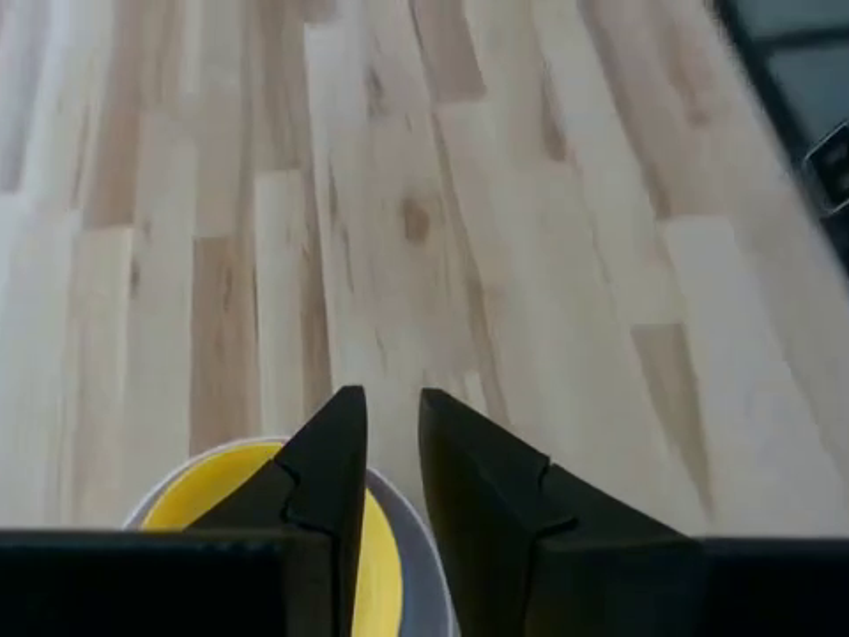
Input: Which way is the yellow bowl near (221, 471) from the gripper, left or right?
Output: left
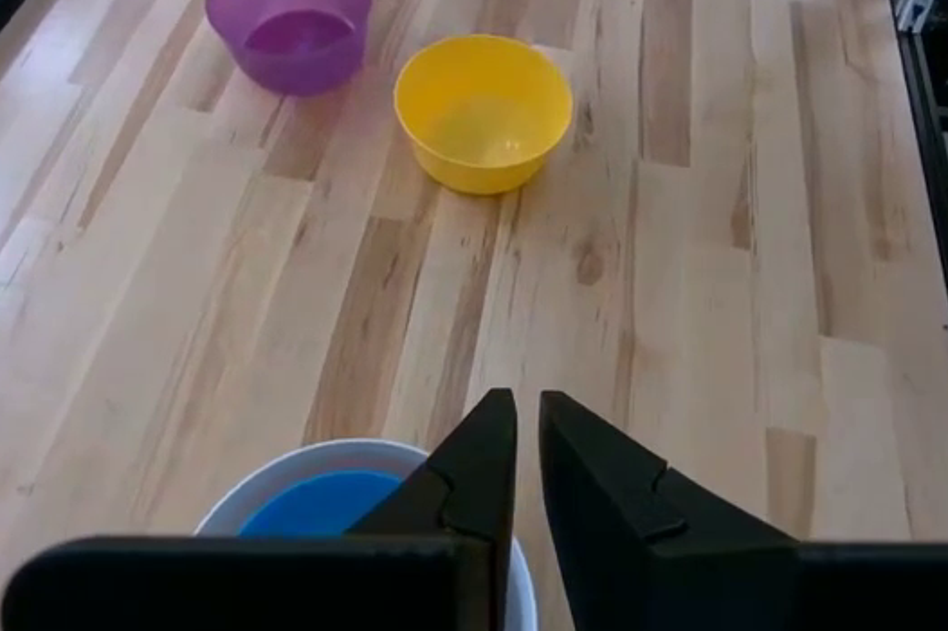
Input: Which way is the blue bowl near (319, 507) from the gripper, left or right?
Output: left
